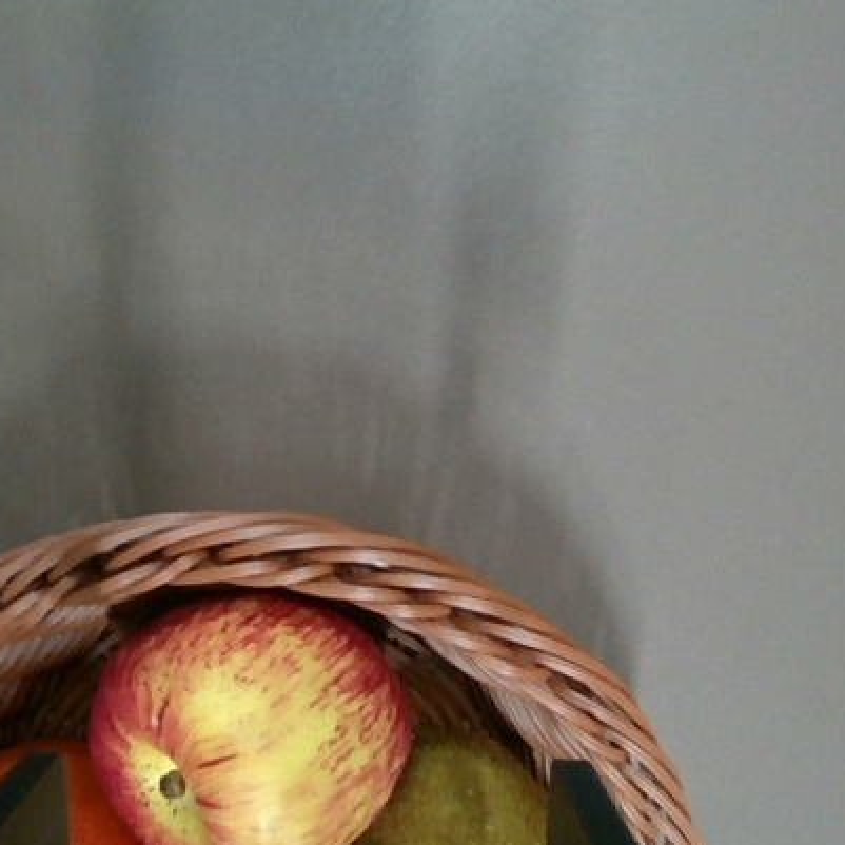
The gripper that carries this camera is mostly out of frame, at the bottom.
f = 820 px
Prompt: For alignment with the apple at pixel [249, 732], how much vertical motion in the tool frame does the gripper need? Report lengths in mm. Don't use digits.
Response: Up fifteen millimetres

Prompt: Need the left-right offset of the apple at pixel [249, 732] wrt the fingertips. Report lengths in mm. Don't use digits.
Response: Left twelve millimetres

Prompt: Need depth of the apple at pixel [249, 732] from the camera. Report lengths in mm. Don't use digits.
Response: One hundred sixty-five millimetres

